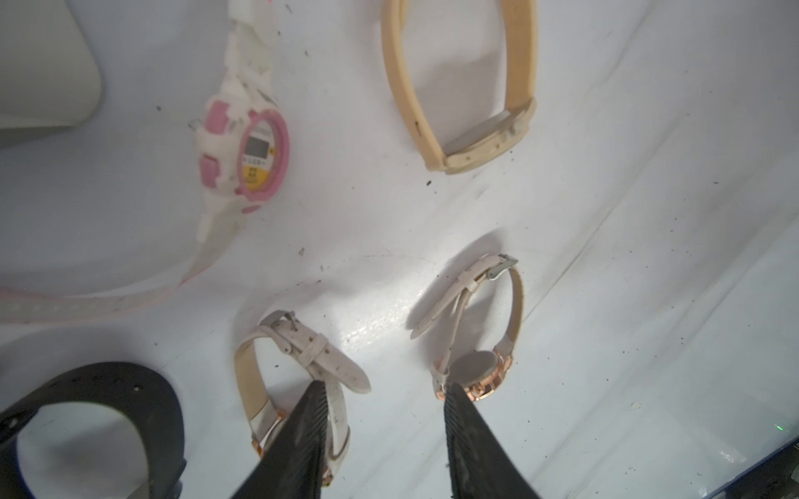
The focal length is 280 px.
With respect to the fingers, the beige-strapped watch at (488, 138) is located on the right.
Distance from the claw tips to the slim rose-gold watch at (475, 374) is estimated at 5 centimeters.
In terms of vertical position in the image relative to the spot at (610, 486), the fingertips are further up.
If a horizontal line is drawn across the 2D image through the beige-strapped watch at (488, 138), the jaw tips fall below it.
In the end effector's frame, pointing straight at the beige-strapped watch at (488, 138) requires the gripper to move up.
